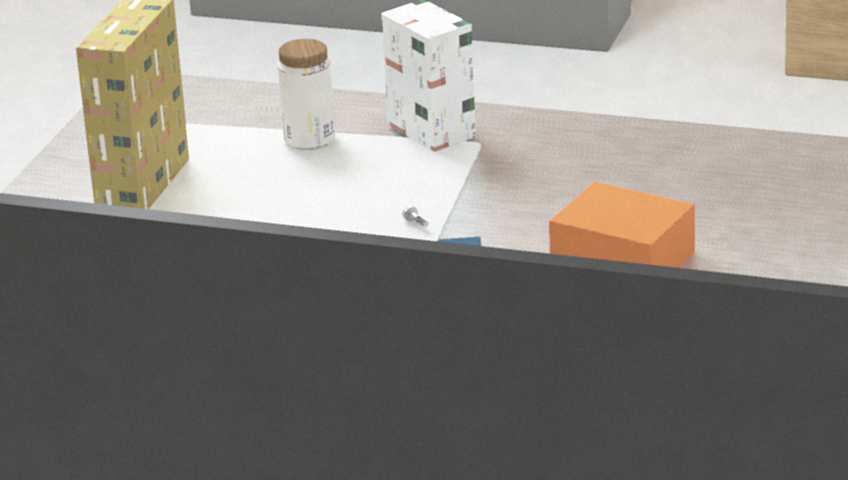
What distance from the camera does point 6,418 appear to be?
8.987 ft

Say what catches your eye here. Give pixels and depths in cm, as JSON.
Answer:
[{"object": "bolt", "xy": [413, 215], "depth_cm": 313.8}, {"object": "jar", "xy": [306, 94], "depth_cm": 328.6}]

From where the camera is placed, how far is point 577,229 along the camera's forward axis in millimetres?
2995

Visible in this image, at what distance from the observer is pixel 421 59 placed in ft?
10.70

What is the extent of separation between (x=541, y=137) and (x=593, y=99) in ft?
5.29

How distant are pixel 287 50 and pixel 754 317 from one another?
103.3 centimetres

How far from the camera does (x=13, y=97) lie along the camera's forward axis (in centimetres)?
505.9

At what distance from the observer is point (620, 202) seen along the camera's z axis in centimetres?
304.1

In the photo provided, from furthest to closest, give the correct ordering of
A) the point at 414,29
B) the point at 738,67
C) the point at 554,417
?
the point at 738,67 → the point at 414,29 → the point at 554,417

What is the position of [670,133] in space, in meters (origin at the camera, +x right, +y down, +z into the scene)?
(0.305, -0.132, 3.329)

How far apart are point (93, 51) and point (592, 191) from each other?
0.59 m

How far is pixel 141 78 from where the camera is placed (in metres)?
3.15

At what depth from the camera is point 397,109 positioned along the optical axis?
10.982 ft

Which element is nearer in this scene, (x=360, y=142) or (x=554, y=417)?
(x=554, y=417)

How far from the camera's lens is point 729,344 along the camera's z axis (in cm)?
243.5

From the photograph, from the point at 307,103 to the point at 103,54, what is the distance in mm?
302

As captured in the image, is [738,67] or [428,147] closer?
[428,147]

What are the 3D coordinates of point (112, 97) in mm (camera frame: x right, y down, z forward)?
(-361, -165, 3122)
